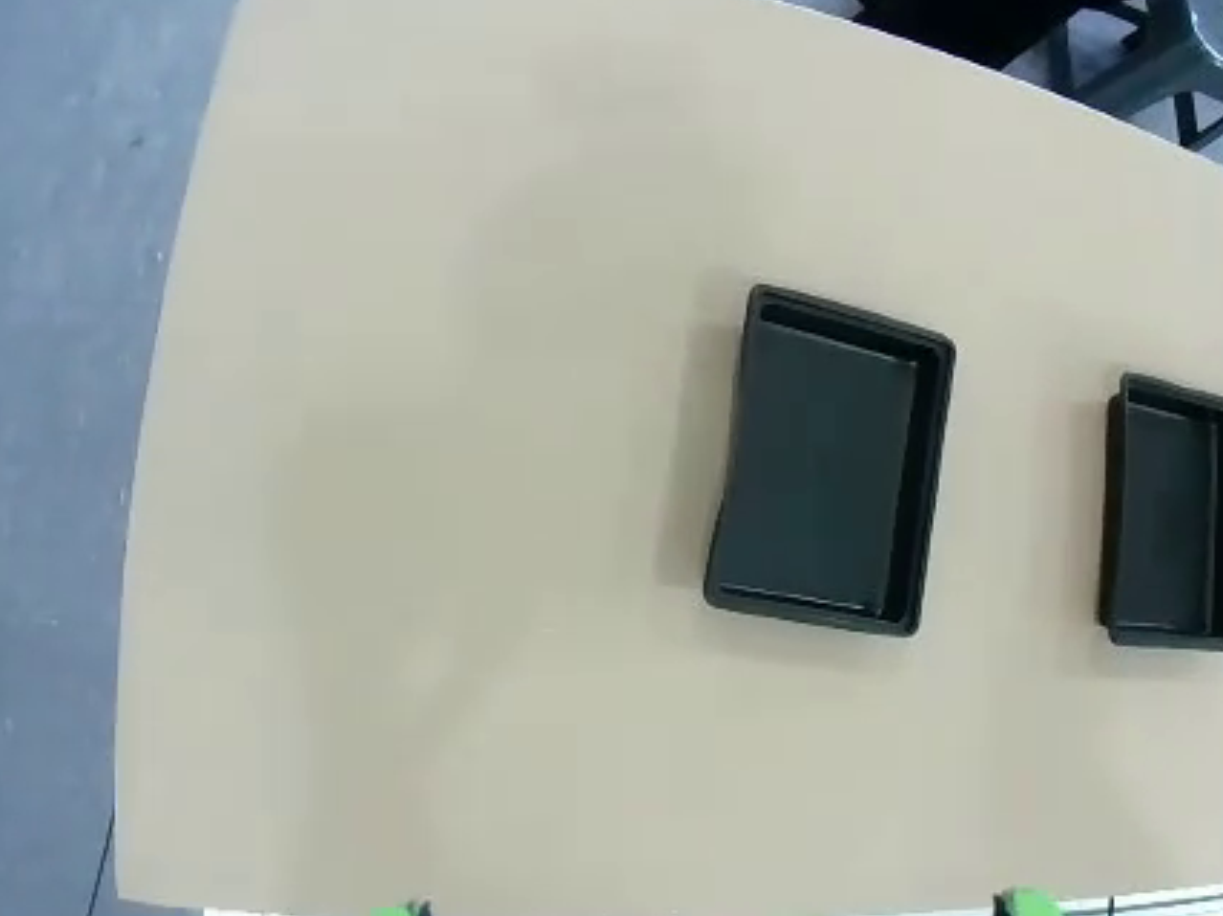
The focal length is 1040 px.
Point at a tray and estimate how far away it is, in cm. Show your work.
Position in the image: (839, 386)
Endpoints: (808, 620), (857, 311)
Size in pixels = √((857 − 808)² + (620 − 311)²) = 313 px
Actual size ≈ 18.9 cm
Distance from the camera = focal length × actual size / size in pixels = 1040 × 18.9 / 313 = 62.8 cm
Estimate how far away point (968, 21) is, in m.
1.322
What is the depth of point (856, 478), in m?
0.634
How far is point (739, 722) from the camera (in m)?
0.613
